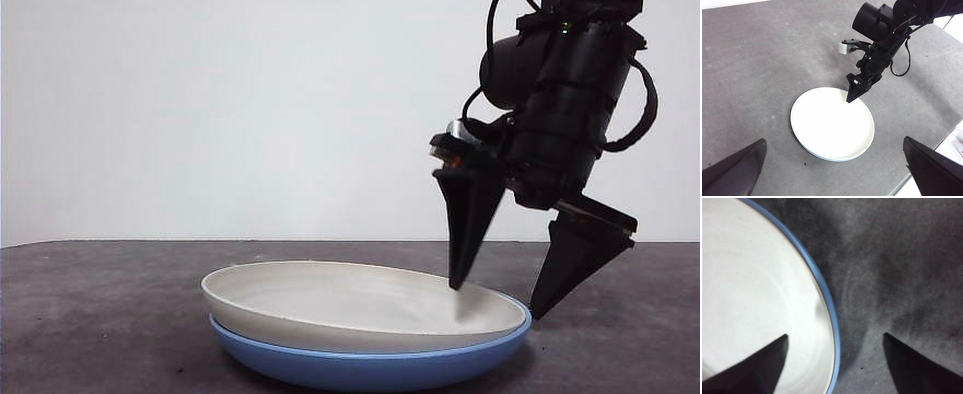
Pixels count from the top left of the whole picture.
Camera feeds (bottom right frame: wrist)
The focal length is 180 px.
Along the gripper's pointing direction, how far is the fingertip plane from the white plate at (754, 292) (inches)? 1.5 inches.
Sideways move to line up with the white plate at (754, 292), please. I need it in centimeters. Left: 6.7 centimeters.
